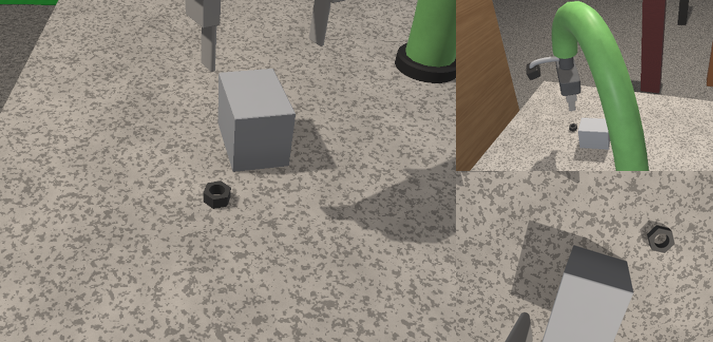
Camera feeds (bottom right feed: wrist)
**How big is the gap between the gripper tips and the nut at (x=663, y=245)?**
0.158 m.

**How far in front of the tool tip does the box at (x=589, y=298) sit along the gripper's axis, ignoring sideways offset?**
0.083 m.

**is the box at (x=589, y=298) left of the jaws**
Yes.

